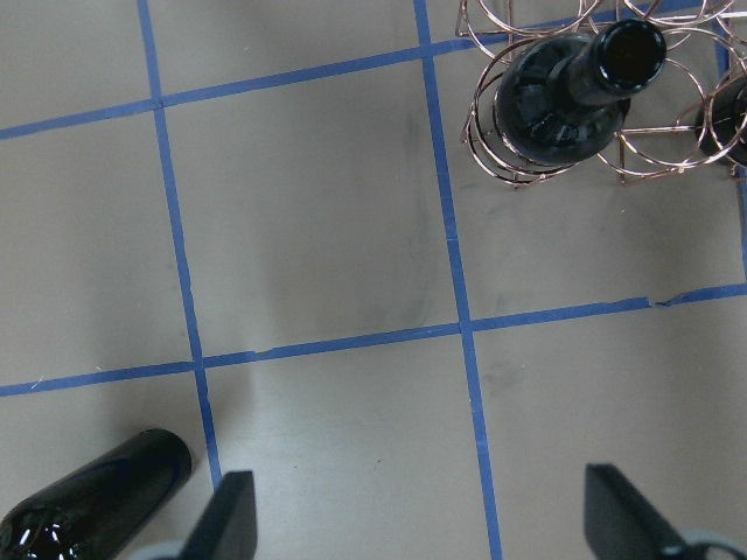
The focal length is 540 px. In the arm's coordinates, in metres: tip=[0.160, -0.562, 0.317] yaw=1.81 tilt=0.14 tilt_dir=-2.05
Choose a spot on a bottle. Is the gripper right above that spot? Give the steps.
Bottle: at (562, 105)
Going straight down, the gripper lands at: (429, 345)
Gap right in the image: about 0.070 m
Gap up in the image: about 0.144 m
Image right, in the arm's axes = (cos(yaw), sin(yaw)) = (cos(1.81), sin(1.81)) = (-0.237, 0.972)
Image up, in the arm's axes = (-sin(yaw), cos(yaw)) = (-0.972, -0.237)
Move = gap right * image right + gap up * image up = 0.070 * (-0.237, 0.972) + 0.144 * (-0.972, -0.237) = (-0.157, 0.034) m
New position = tip + move = (0.160, -0.562) + (-0.157, 0.034) = (0.003, -0.528) m
Length of the move = sqrt((-0.157)^2 + 0.034^2) = 0.161 m
Lined up (within 0.02 m)? 0.161 >= 0.02, so no
